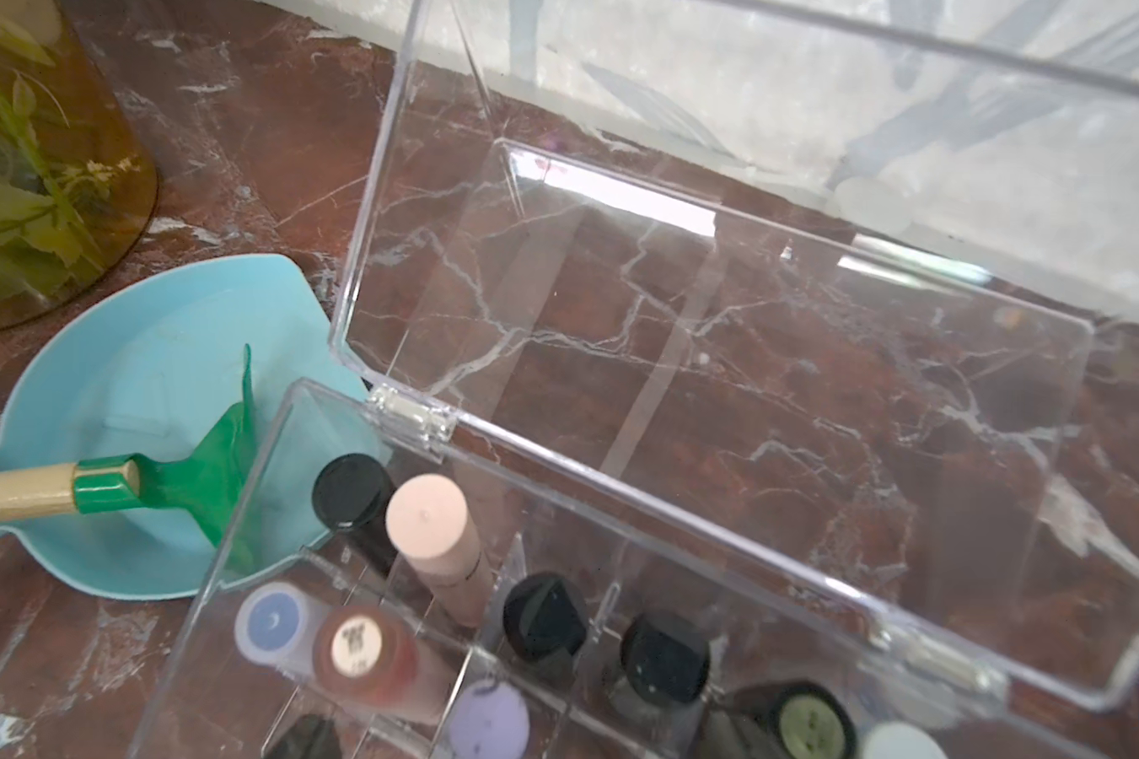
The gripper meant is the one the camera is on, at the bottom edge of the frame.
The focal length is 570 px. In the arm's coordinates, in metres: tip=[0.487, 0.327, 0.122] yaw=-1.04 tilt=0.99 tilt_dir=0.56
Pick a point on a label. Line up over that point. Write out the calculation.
Label: pixel (355, 647)
Spot straight below the gripper: (538, 752)
Error right in the picture ≈ -0.036 m
Error up in the picture ≈ 0.016 m
Picture right, in the arm's axes = (cos(yaw), sin(yaw)) = (cos(-1.04), sin(-1.04)) = (0.506, -0.862)
Picture up, in the arm's axes = (-sin(yaw), cos(yaw)) = (0.862, 0.506)
Move = error right × picture right + error up × picture up = -0.036 × (0.506, -0.862) + 0.016 × (0.862, 0.506) = (-0.004, 0.039) m
Target = tip + move = (0.487, 0.327) + (-0.004, 0.039) = (0.483, 0.366) m
Length of the move = √((-0.004)² + 0.039²) = 0.039 m
Lined up before moving (within 0.02 m)? 0.039 ≥ 0.02, so no
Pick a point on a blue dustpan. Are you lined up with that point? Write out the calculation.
Blue dustpan: pixel (130, 383)
Spot straight below the gripper: (538, 752)
Error right in the picture ≈ -0.183 m
Error up in the picture ≈ 0.135 m
Picture right, in the arm's axes = (cos(yaw), sin(yaw)) = (cos(-1.04), sin(-1.04)) = (0.506, -0.862)
Picture up, in the arm's axes = (-sin(yaw), cos(yaw)) = (0.862, 0.506)
Move = error right × picture right + error up × picture up = -0.183 × (0.506, -0.862) + 0.135 × (0.862, 0.506) = (0.024, 0.226) m
Target = tip + move = (0.487, 0.327) + (0.024, 0.226) = (0.511, 0.553) m
Length of the move = √(0.024² + 0.226²) = 0.227 m
Lined up (within 0.02 m)? 0.227 ≥ 0.02, so no
